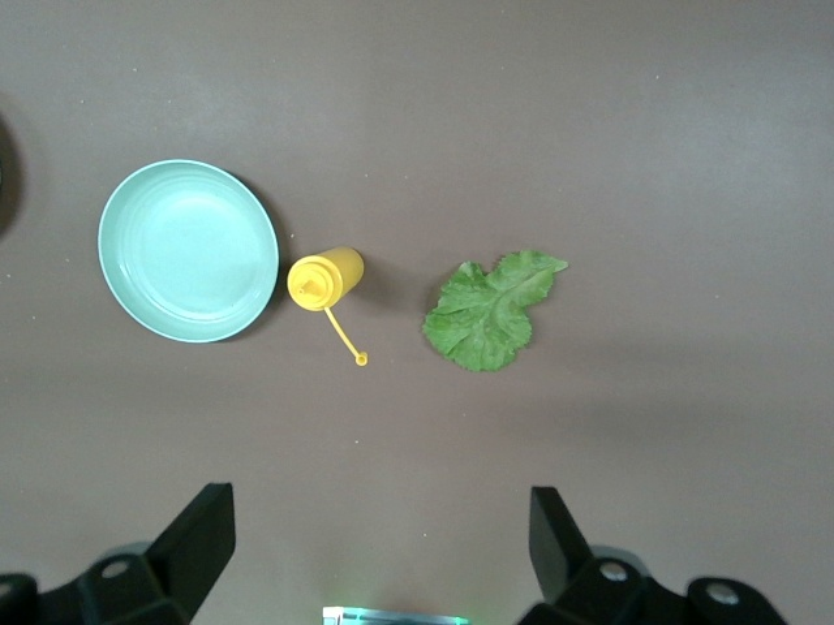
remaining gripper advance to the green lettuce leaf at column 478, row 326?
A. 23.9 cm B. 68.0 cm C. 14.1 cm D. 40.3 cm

D

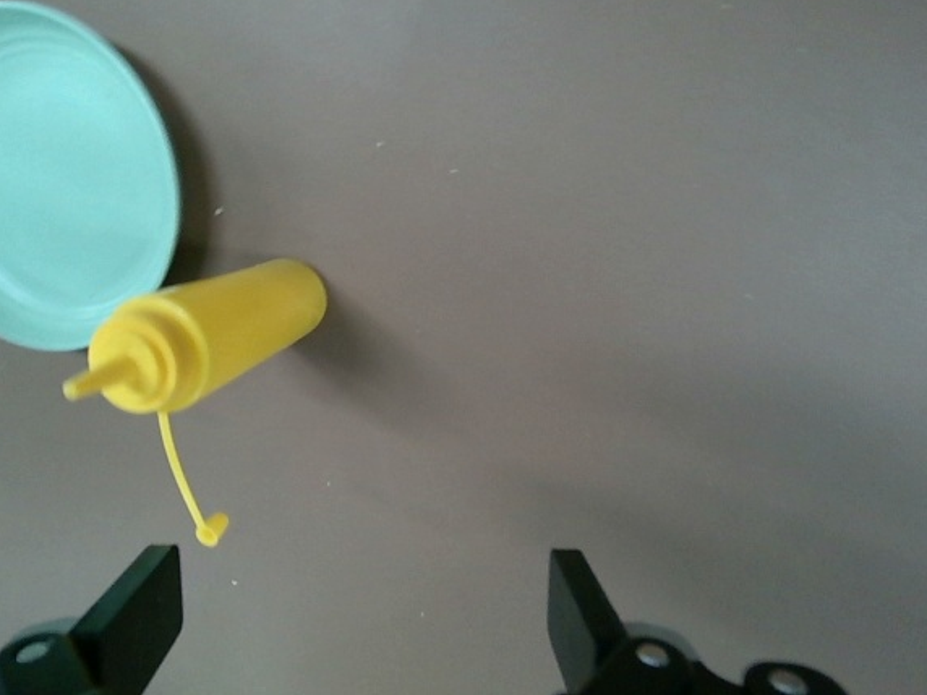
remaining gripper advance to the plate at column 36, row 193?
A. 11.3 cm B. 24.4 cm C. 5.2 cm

B

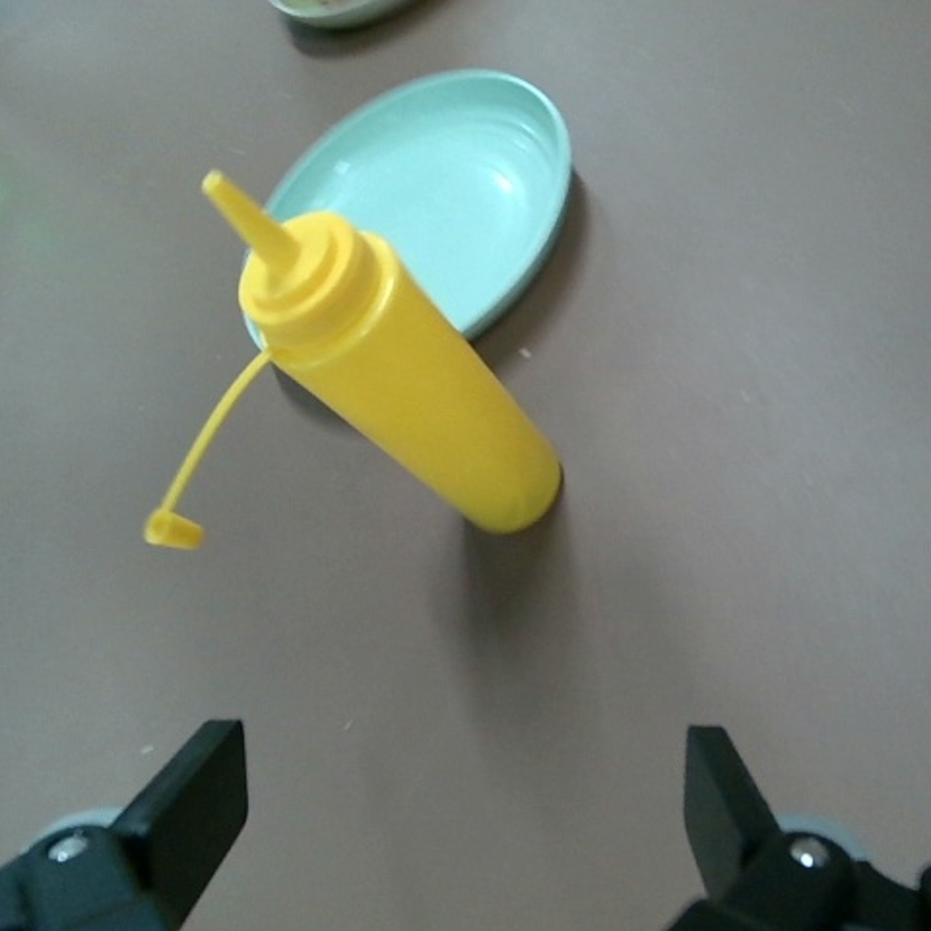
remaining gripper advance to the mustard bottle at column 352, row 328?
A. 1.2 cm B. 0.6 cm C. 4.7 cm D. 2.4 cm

C

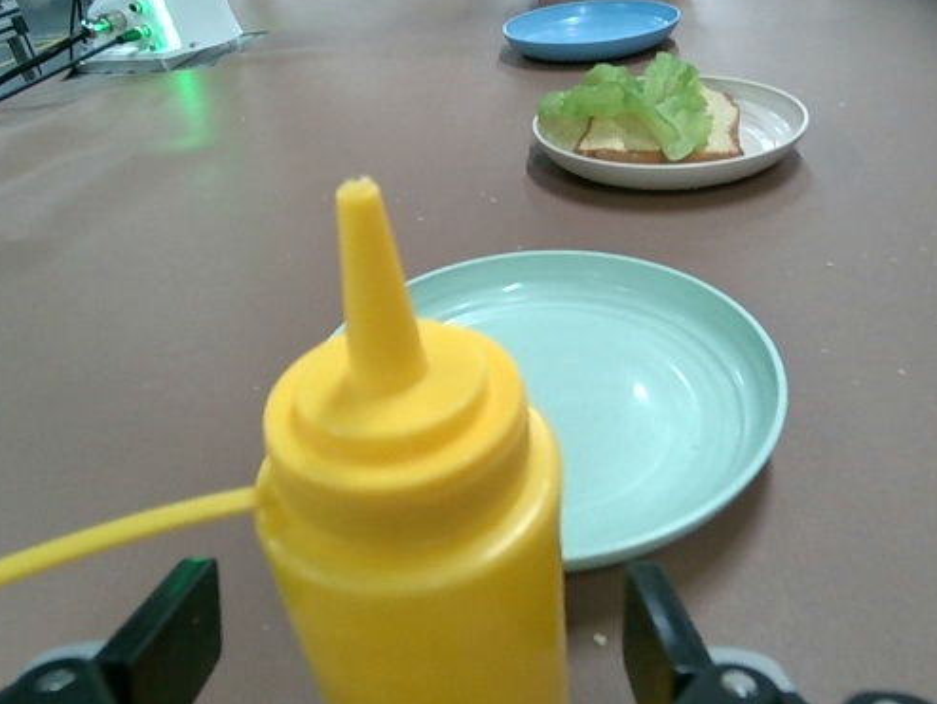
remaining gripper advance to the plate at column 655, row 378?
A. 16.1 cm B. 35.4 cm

A

